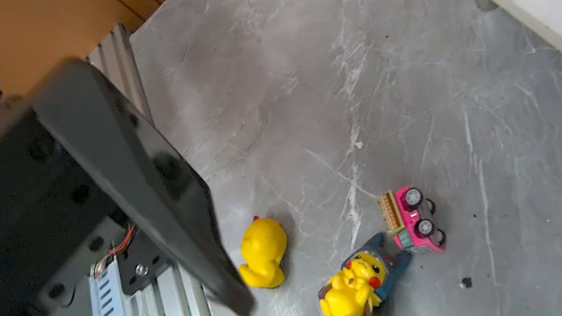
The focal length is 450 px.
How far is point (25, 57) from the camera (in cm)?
70.5
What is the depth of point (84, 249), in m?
0.17
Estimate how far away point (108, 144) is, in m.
0.12
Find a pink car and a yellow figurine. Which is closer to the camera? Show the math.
Pink car: pixel (405, 207), depth ≈ 33.1 cm
Yellow figurine: pixel (266, 238), depth ≈ 38.2 cm
Comparison: 33.1 < 38.2
Closer to the camera: pink car
